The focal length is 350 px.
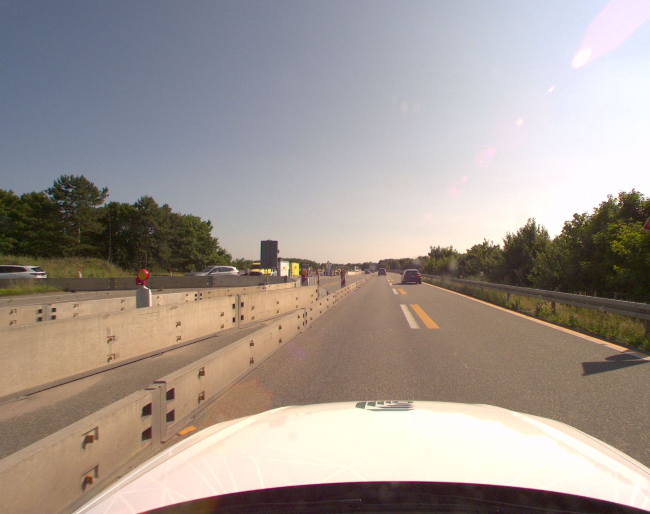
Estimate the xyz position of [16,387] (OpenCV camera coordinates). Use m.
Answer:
(-3.65, 1.56, 4.89)

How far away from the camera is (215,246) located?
59294 mm

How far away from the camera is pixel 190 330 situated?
788 centimetres

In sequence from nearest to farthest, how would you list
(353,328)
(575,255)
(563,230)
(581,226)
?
(353,328)
(575,255)
(581,226)
(563,230)

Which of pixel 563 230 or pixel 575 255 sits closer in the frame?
pixel 575 255

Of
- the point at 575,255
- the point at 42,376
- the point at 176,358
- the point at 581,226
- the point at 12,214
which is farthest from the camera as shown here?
the point at 12,214

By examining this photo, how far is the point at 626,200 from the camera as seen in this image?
15.3 m

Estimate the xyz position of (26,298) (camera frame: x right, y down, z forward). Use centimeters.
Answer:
(-1435, 205, 1991)

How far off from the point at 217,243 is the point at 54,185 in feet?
76.8

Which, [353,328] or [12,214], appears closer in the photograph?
[353,328]

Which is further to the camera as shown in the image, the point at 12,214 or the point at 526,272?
the point at 12,214

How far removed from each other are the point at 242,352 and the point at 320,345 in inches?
88.2

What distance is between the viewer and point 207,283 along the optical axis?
27.9m

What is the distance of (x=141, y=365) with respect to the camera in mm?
6376

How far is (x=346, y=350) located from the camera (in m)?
6.67

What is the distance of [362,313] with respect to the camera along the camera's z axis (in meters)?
12.0

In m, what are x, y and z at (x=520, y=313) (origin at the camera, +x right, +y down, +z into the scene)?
(6.35, 1.82, 10.58)

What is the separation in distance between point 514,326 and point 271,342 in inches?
242

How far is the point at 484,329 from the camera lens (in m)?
8.27

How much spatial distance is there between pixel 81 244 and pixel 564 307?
50.6 m

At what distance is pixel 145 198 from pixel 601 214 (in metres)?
51.2

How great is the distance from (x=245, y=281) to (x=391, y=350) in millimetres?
24092

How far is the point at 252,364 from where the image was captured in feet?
18.2
